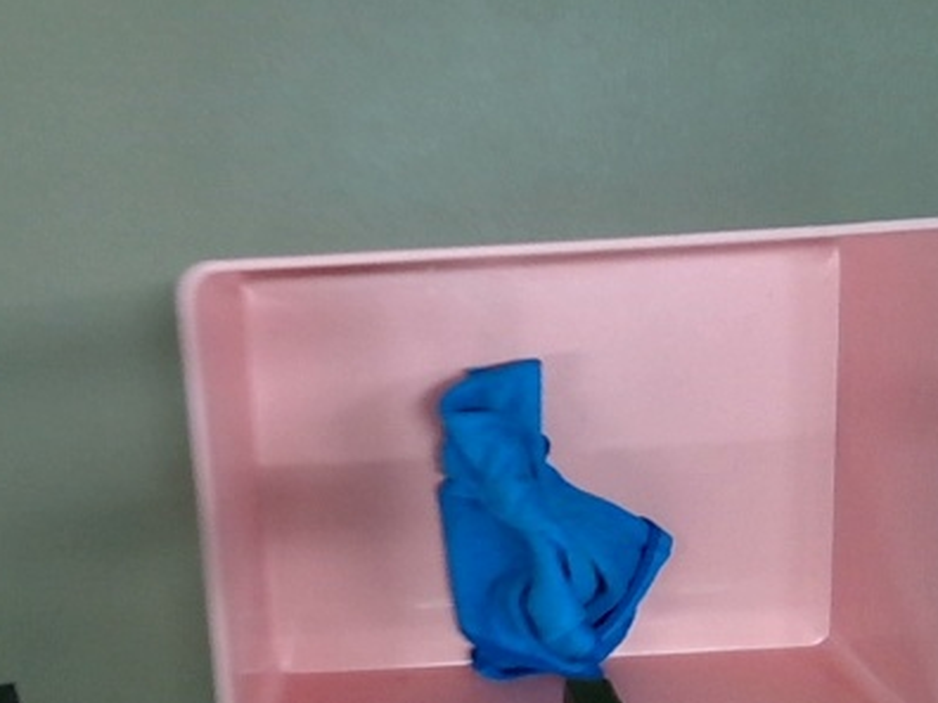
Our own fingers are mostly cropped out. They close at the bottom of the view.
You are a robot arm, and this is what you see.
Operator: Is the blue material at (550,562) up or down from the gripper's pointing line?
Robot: down
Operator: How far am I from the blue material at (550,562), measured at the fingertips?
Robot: 257 millimetres
